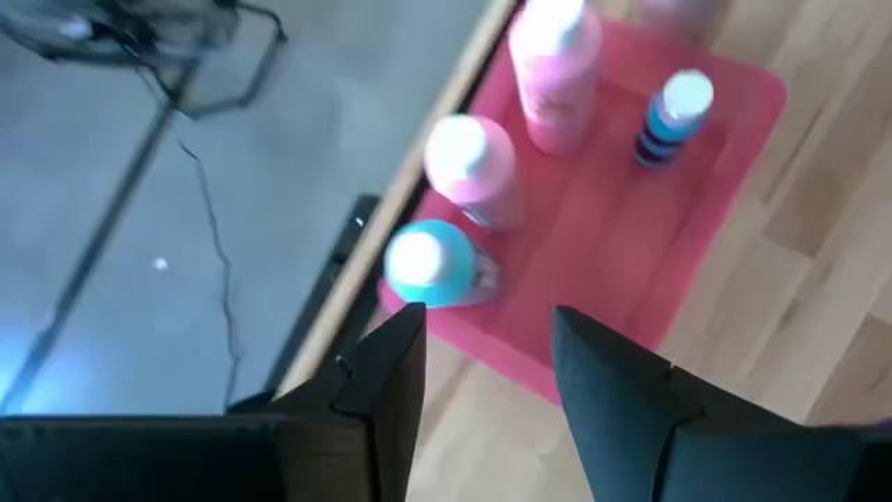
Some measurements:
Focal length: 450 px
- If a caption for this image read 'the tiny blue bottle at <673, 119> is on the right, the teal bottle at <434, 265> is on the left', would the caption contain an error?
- No
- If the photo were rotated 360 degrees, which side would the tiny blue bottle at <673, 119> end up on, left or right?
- Right
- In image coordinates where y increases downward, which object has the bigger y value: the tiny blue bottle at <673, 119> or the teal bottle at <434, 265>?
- The teal bottle
